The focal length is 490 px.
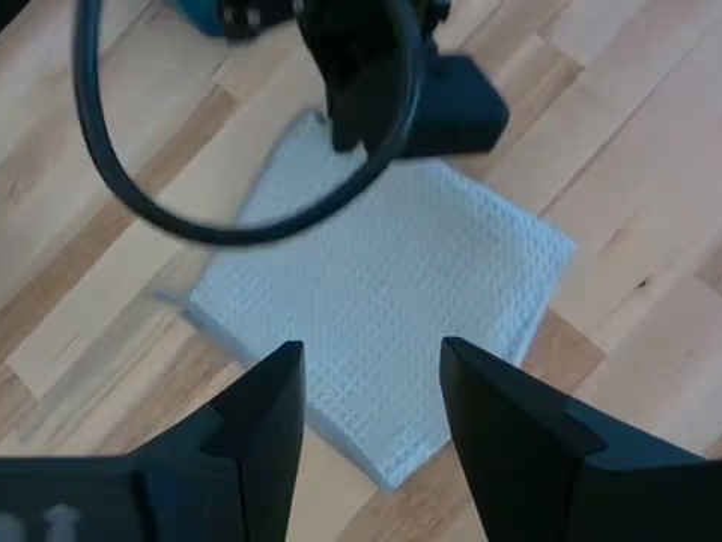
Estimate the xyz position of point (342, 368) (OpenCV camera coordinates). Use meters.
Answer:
(-0.013, 0.066, 0.329)

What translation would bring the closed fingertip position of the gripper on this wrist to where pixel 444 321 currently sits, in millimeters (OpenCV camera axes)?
(53, 13, 219)

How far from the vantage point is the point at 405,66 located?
0.190m

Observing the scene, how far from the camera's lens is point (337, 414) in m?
0.324

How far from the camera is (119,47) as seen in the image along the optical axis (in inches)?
15.45

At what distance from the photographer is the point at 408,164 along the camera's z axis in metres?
0.350

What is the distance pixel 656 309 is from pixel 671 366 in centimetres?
3.6

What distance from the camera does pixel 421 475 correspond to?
313 mm

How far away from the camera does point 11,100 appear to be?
39.4 centimetres

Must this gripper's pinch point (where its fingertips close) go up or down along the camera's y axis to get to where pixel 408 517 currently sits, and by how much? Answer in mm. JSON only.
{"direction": "down", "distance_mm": 136}

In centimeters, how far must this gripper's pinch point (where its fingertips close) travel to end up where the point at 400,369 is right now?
22.2

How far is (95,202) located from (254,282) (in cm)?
14.9

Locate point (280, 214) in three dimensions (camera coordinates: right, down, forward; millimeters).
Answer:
(-59, -41, 353)

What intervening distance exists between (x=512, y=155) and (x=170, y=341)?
275mm

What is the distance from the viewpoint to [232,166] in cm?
36.3

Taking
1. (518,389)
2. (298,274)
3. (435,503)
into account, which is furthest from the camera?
(298,274)

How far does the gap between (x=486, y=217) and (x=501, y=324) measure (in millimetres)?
73

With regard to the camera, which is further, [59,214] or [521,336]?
[59,214]

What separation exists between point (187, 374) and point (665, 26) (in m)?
0.412

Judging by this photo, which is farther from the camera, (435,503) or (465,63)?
(435,503)

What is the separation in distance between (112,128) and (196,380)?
215 mm

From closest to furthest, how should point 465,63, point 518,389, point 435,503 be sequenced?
point 518,389 → point 465,63 → point 435,503

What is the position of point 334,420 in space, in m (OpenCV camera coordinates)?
(-0.018, 0.100, 0.324)

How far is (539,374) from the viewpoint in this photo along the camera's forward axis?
12.52 inches

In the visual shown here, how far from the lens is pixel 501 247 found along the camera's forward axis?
0.334m

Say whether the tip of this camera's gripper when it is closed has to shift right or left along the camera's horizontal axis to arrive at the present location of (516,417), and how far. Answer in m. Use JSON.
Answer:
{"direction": "right", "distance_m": 0.021}

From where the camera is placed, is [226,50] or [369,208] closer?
[369,208]
